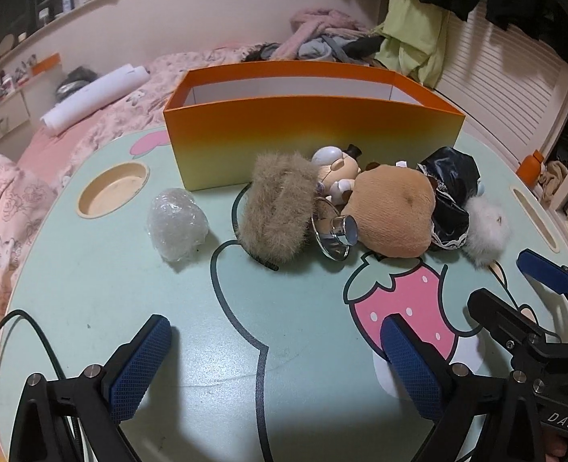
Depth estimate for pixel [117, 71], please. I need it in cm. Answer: 70.7
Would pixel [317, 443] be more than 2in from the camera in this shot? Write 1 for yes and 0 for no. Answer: 1
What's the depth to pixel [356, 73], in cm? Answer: 22.6
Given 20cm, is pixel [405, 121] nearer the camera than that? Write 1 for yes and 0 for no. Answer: 1
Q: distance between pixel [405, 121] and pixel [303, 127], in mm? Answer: 76
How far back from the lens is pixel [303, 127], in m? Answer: 0.147
